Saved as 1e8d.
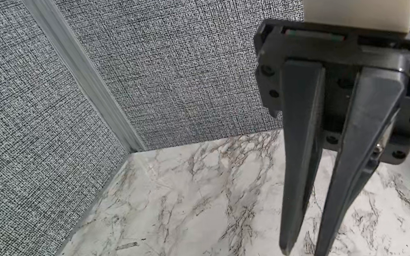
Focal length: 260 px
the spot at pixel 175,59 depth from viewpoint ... 71 centimeters
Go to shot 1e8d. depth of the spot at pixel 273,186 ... 50 centimeters
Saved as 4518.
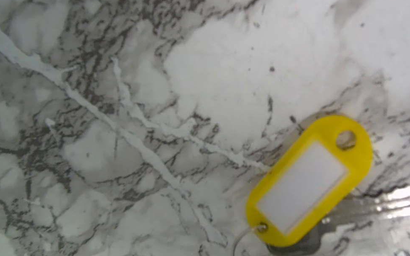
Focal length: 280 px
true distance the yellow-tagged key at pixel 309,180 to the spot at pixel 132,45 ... 8 centimeters
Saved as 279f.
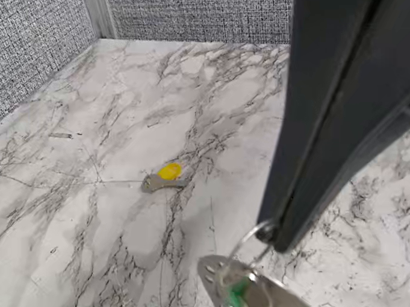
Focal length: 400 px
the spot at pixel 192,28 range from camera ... 80 centimeters
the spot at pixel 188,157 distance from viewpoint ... 49 centimeters
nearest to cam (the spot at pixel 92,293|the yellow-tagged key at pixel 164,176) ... the spot at pixel 92,293
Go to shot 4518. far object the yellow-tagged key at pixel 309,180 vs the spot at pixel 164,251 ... the spot at pixel 164,251
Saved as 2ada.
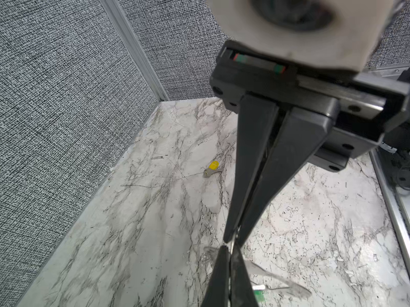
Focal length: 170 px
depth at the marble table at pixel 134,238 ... 41 centimeters
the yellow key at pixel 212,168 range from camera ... 45 centimeters
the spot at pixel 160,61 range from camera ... 73 centimeters
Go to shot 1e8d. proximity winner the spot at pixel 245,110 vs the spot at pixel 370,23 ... the spot at pixel 370,23
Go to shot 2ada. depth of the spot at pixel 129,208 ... 47 centimeters
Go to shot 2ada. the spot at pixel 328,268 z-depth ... 25 centimeters
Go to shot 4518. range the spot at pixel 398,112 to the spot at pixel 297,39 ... 4 centimeters
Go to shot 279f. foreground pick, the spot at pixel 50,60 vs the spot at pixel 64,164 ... the spot at pixel 64,164
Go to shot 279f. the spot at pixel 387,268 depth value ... 36 centimeters
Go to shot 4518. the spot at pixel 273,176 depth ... 9 centimeters
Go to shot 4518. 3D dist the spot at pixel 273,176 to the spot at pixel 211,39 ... 5 centimeters
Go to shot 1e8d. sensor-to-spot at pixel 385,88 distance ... 10 centimeters
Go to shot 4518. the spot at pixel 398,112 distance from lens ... 8 centimeters
